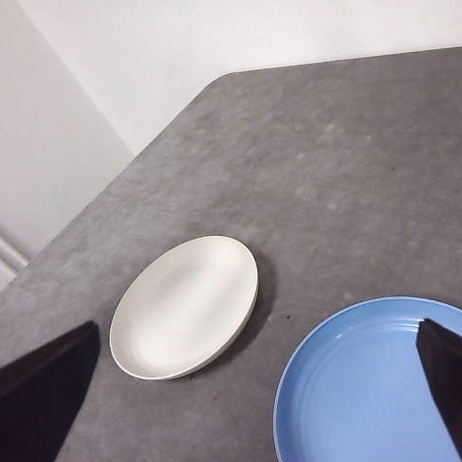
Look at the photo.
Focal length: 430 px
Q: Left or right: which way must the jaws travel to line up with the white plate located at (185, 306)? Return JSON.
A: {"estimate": "left"}
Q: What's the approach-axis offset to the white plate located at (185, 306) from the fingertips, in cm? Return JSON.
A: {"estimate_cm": 37}
